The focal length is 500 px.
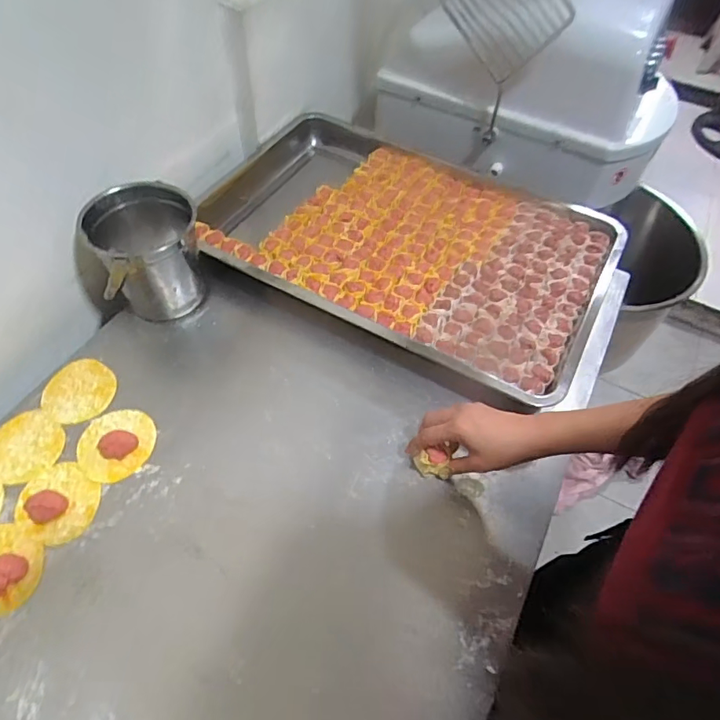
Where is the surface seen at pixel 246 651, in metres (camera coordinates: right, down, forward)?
(-0.105, 0.269, 0.462)

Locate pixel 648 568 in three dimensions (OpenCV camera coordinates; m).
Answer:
(0.143, 0.104, 0.247)

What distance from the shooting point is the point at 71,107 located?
0.686 m

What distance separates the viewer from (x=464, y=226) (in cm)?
76.6

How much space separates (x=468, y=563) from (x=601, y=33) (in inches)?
29.87

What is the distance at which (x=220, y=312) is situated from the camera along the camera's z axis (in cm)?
69.0

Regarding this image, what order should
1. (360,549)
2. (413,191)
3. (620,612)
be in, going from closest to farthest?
(620,612), (360,549), (413,191)

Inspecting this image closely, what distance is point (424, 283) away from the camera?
27.44 inches

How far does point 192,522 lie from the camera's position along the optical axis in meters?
0.521

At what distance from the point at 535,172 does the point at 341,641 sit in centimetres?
80.7

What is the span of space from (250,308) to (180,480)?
0.251 metres

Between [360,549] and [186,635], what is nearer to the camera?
[186,635]

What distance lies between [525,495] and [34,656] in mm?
503

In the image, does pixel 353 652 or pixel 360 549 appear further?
pixel 360 549

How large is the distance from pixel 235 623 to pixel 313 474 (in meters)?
0.164

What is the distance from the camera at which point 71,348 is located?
69.7cm

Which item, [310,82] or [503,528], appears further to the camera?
[310,82]

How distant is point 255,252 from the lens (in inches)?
28.30

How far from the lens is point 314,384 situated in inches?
24.86

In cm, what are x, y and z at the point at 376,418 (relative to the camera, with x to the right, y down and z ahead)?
(2.0, 7.1, 60.8)

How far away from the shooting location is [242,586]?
0.492m

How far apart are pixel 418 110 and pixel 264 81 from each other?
444mm

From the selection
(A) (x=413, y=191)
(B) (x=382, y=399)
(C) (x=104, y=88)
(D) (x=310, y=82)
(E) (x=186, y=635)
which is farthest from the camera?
(D) (x=310, y=82)
